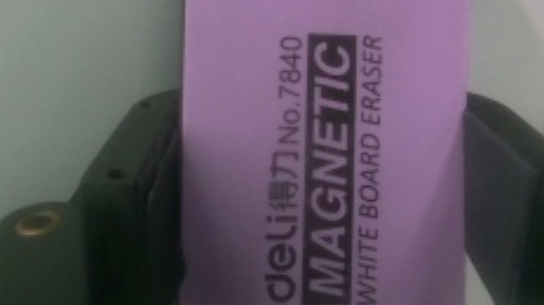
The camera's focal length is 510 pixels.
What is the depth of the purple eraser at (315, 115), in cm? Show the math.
Real size: about 4.6 cm
Edges: (184, 114), (460, 118)
Size in the image = sqrt((460 - 184)^2 + (118 - 114)^2) = 276 px
Depth = focal length * real size / size in the image = 510 * 4.6 / 276 = 8.5 cm
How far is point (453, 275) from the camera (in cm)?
8.5
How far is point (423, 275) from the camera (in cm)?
8.4
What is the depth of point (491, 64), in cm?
27.4
